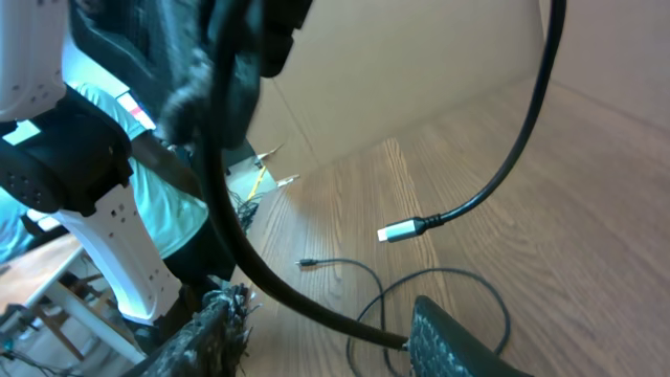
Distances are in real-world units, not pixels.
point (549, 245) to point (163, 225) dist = 113.5 centimeters
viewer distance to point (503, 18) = 79.3 centimeters
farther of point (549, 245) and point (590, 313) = point (549, 245)
